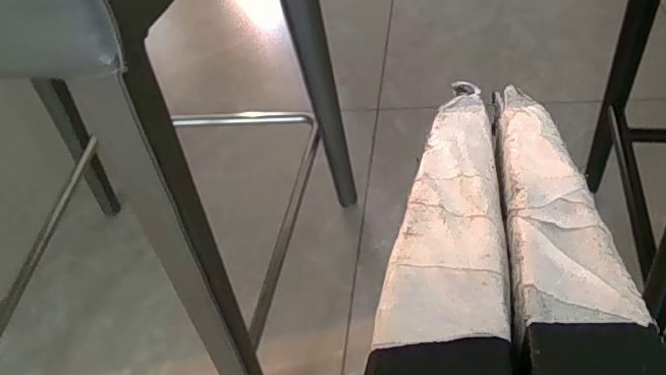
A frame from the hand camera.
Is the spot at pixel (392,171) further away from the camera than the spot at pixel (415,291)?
yes
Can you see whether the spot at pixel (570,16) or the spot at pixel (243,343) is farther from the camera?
the spot at pixel (570,16)
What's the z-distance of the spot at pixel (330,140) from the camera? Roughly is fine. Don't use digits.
ninety-five centimetres
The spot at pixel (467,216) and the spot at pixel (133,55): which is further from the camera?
the spot at pixel (133,55)
